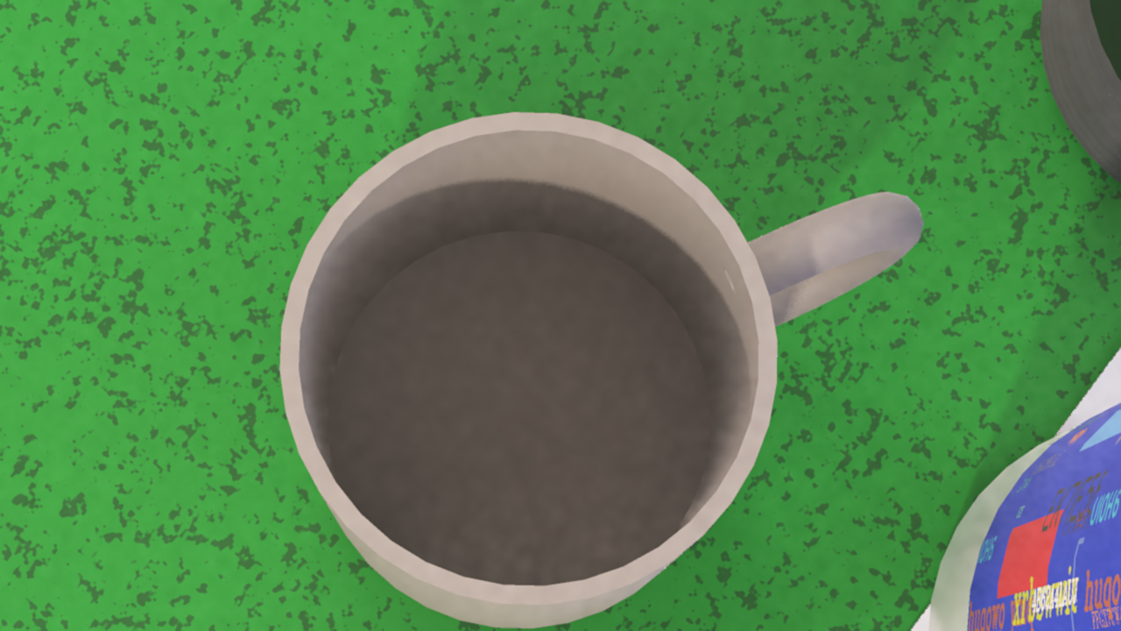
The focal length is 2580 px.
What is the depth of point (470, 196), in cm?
46.6
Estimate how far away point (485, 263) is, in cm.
50.3
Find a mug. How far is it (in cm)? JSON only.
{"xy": [546, 358], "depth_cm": 50.0}
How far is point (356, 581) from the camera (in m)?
0.496
